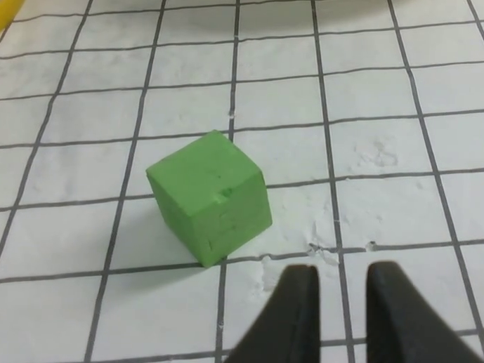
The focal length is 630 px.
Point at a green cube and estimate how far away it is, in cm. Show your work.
Location: (208, 198)
Opposite edges: (180, 149), (246, 243)
Size in pixels = √((246 - 180)² + (243 - 149)²) = 115 px
Physical size ≈ 4.5 cm
Distance = focal length · physical size / size in pixels = 630 · 4.5 / 115 = 24.7 cm
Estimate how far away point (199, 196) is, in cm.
23.0
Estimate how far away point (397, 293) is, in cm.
9.6
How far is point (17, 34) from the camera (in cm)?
37.7
